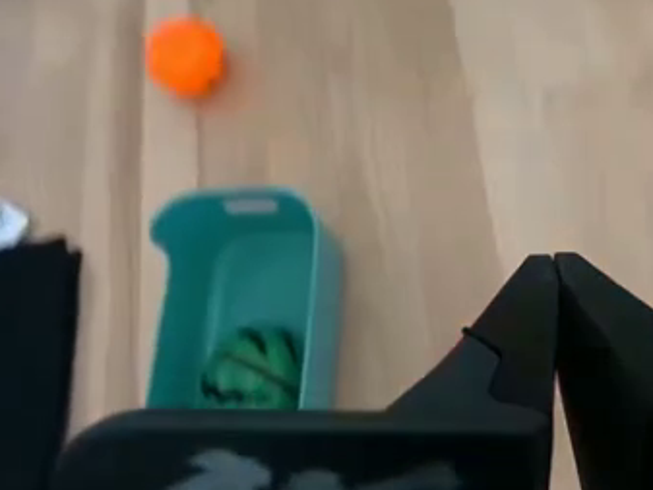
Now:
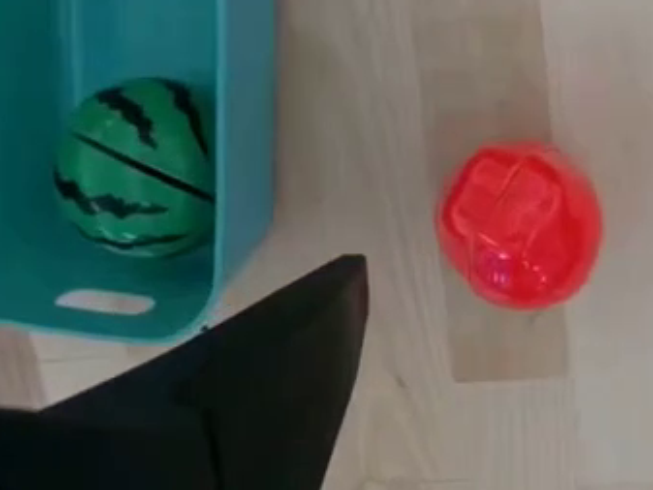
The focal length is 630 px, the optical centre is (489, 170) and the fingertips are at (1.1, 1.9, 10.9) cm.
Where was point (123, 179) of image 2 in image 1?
[245, 378]
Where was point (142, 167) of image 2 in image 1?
[258, 370]
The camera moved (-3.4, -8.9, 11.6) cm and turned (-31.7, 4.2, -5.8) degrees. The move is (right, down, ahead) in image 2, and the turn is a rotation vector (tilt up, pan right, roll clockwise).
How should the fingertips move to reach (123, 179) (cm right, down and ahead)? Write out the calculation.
Same point in image 1: (245, 378)
Lens distortion: small
Without the rotation = (245, 378) rotated by (31.7, -4.2, 5.8) degrees = (191, -8)
Disparity in y = -8 - 179 = -187 px
Pixels from centre = -8 - 170 = -178 px
Depth = (focal length * move down - pixels from centre * move ahead) / disparity = (630 * (-8.9) - (-178) * 11.6) / (-187) = (-5607 - (-2064.8)) / (-187) = -3542.2 / (-187) = 18.9 cm
Right of the camera = (x - centre x) * depth / focal length = (123 - 489) * 18.9 / 630 = -11.0 cm
Down from the camera = (y - centre y) * depth / focal length = (179 - 170) * 18.9 / 630 = 0.3 cm
Offset = (right, down, depth) - fingertips = (-11.0, 0.3, 18.9) - (1.1, 1.9, 10.9) = (-12.1, -1.6, 8.0) cm
Would the fingertips close on that exact spot? no
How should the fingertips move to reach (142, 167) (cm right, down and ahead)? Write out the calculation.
Same point in image 1: (258, 370)
Lens distortion: small
Without the rotation = (258, 370) rotated by (31.7, -4.2, 5.8) degrees = (204, -15)
Disparity in y = -15 - 167 = -182 px
Pixels from centre = -15 - 170 = -185 px
Depth = (focal length * move down - pixels from centre * move ahead) / disparity = (630 * (-8.9) - (-185) * 11.6) / (-182) = (-5607 - (-2146)) / (-182) = -3461 / (-182) = 19.0 cm
Right of the camera = (x - centre x) * depth / focal length = (142 - 489) * 19.0 / 630 = -10.5 cm
Down from the camera = (y - centre y) * depth / focal length = (167 - 170) * 19.0 / 630 = -0.1 cm
Offset = (right, down, depth) - fingertips = (-10.5, -0.1, 19.0) - (1.1, 1.9, 10.9) = (-11.6, -2.0, 8.1) cm
Would the fingertips close on that exact spot? no
